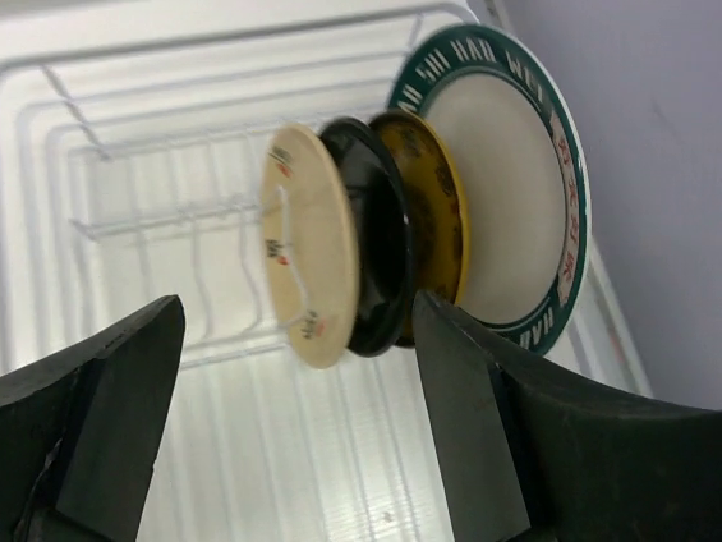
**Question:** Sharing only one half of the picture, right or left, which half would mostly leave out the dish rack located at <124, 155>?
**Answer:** right

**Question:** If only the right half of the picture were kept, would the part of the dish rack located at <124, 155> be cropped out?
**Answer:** yes

